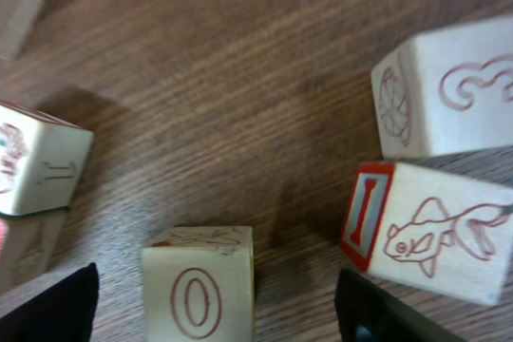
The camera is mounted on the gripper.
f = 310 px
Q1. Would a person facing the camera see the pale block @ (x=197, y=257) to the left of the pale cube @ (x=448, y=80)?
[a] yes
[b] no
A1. [b]

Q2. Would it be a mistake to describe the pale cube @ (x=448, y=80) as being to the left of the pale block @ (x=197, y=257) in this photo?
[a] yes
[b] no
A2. [a]

